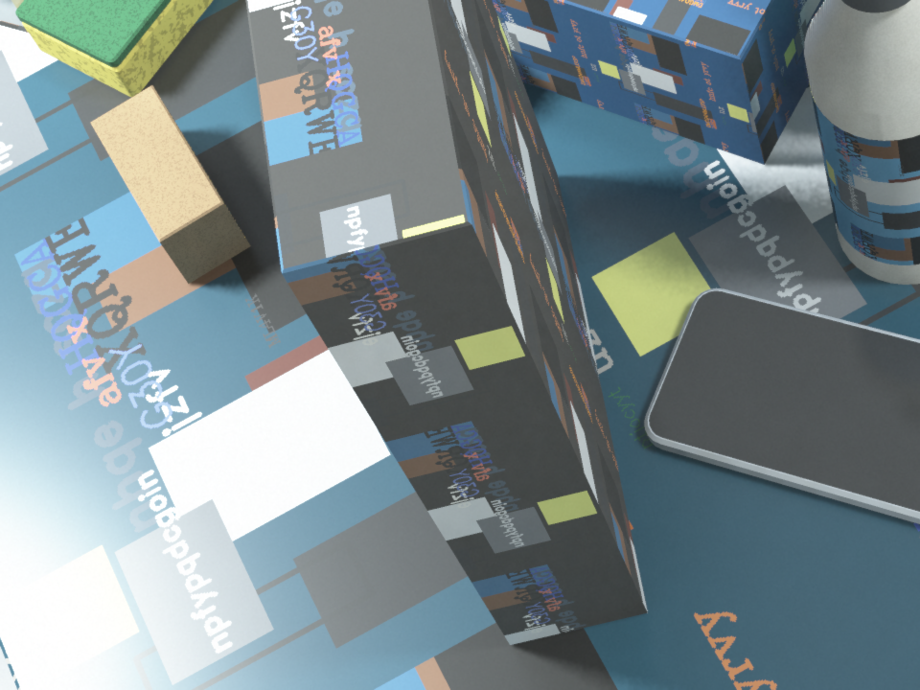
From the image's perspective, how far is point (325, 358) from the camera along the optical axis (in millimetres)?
928

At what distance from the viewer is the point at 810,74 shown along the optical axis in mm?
794

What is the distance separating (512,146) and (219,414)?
0.212 metres

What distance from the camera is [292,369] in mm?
930

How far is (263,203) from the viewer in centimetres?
97.0

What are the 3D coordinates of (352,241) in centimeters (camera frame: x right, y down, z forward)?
(-2.8, -2.7, 61.0)

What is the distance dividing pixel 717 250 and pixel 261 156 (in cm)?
20.1

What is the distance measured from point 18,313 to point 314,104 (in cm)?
37.3

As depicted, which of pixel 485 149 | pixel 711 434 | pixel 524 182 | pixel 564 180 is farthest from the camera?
pixel 564 180

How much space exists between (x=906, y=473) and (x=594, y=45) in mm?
206

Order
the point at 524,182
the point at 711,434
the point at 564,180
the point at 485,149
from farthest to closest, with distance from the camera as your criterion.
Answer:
the point at 564,180, the point at 711,434, the point at 524,182, the point at 485,149

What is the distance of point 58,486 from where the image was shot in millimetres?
930

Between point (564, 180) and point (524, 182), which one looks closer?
point (524, 182)

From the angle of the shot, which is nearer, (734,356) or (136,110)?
(734,356)

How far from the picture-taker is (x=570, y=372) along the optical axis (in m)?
0.780

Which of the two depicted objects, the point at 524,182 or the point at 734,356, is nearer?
the point at 524,182

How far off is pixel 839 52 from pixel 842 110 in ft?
0.076

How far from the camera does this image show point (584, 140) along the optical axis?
947 mm

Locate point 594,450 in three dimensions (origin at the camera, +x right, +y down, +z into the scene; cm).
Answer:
(4.6, 3.6, 79.6)

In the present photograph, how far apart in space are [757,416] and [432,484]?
17.9 cm

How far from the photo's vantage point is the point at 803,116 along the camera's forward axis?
3.046ft

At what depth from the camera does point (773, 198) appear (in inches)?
36.00

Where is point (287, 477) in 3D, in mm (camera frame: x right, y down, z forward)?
(-67, 51, 908)
